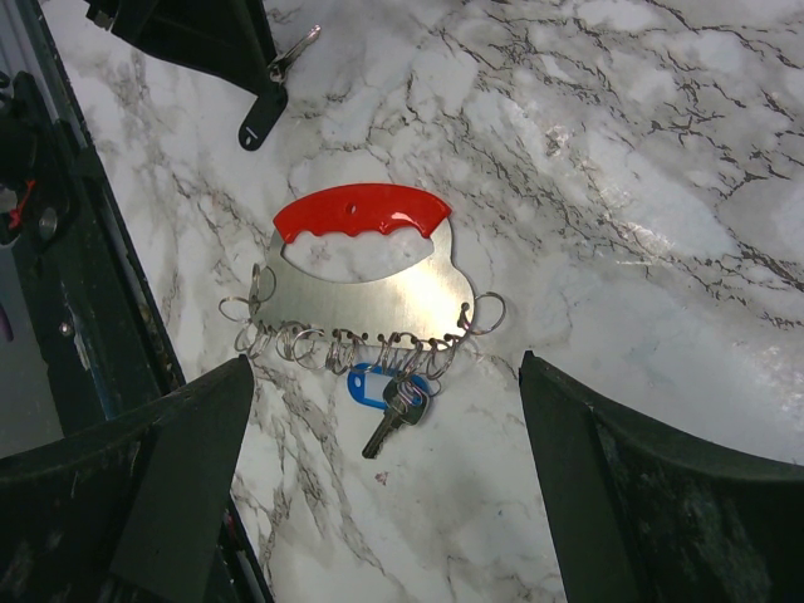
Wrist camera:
1. How far is the blue-tagged key at column 367, row 386 from the end of the gripper fingers (millimeters)? Answer in a sentence.
From the end effector fingertips to the blue-tagged key at column 367, row 386 it is 118 millimeters.
2. teleop check: sideways distance from claw to the small silvery key at column 400, row 413 (millimeters)? Answer in a sentence.
The arm's lateral step to align the jaws with the small silvery key at column 400, row 413 is 4 millimeters right.
3. i need the depth for the small silvery key at column 400, row 413
Give it in millimeters. Answer in a sentence.
In camera coordinates, the small silvery key at column 400, row 413 has a depth of 250 millimeters.
